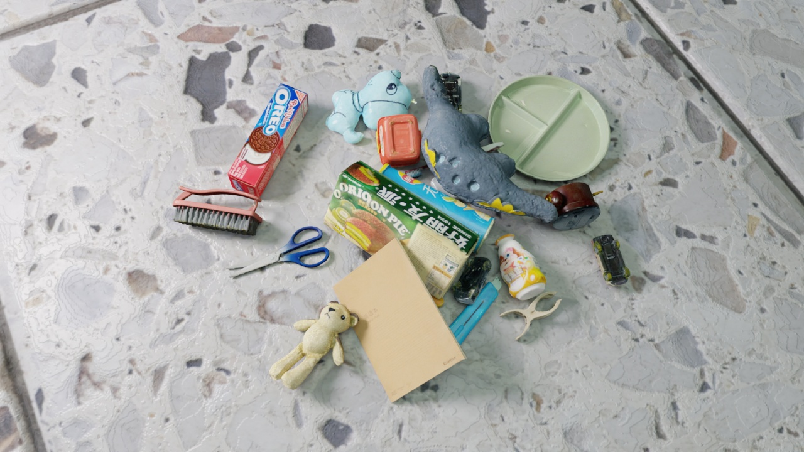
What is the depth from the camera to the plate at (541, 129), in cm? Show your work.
Opposite edges: (489, 128), (610, 129)
True span across the view ≈ 22.7 cm
Span in the image = sqrt((610 - 489)^2 + (129 - 128)^2) = 121 px
Focal length ≈ 580 px
Distance from the camera = focal length * true span / span in the image = 580 * 22.7 / 121 = 108.8 cm
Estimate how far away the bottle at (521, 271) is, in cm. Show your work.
Opposite edges: (502, 236), (533, 297)
True span across the view ≈ 11.4 cm
Span in the image = sqrt((533 - 502)^2 + (297 - 236)^2) = 68 px
Distance from the camera = focal length * true span / span in the image = 580 * 11.4 / 68 = 97.2 cm
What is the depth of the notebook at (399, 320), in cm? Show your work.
Opposite edges: (361, 264), (428, 380)
True span across the view ≈ 20.9 cm
Span in the image = sqrt((428 - 361)^2 + (380 - 264)^2) = 134 px
Distance from the camera = focal length * true span / span in the image = 580 * 20.9 / 134 = 90.5 cm
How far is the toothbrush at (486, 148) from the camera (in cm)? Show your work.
Opposite edges: (405, 174), (499, 141)
True span across the view ≈ 17.9 cm
Span in the image = sqrt((499 - 405)^2 + (174 - 141)^2) = 100 px
Distance from the camera = focal length * true span / span in the image = 580 * 17.9 / 100 = 103.8 cm
